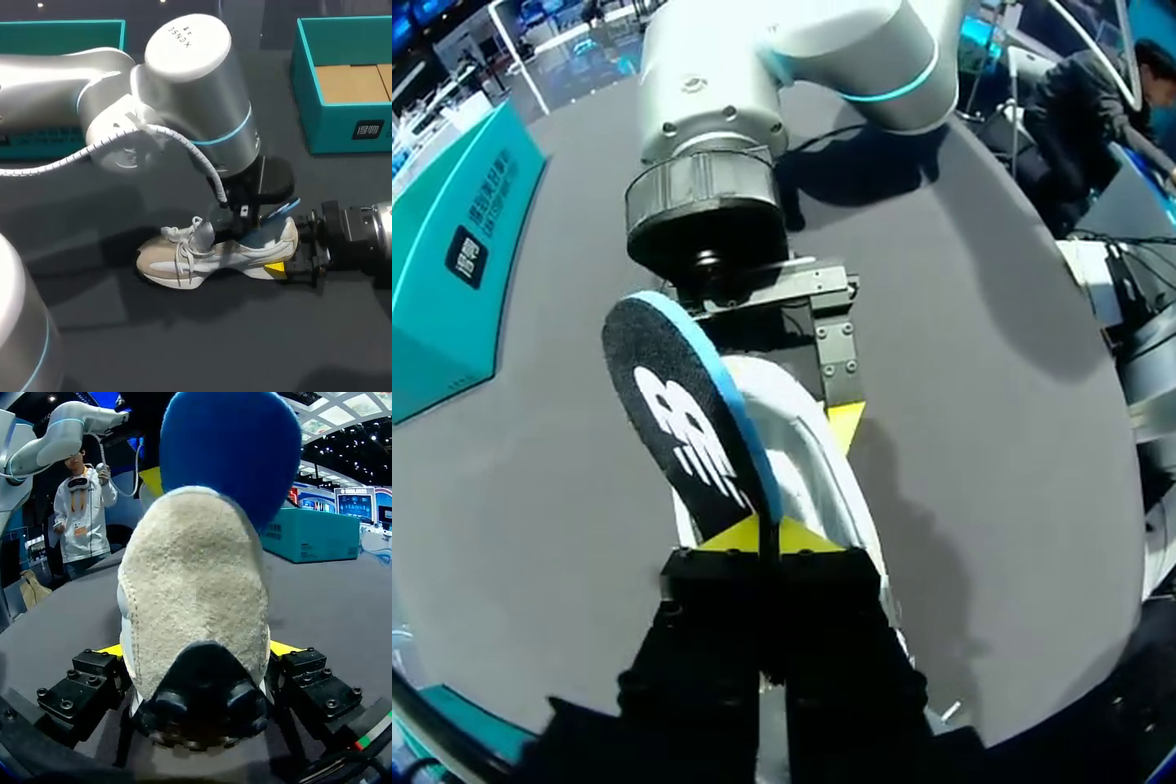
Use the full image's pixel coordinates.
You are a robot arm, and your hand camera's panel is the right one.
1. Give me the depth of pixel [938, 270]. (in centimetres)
26.0 centimeters
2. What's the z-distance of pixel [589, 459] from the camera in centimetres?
23.3 centimeters
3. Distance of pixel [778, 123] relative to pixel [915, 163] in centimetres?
21.8 centimeters
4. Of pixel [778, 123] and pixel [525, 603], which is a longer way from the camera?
pixel [525, 603]
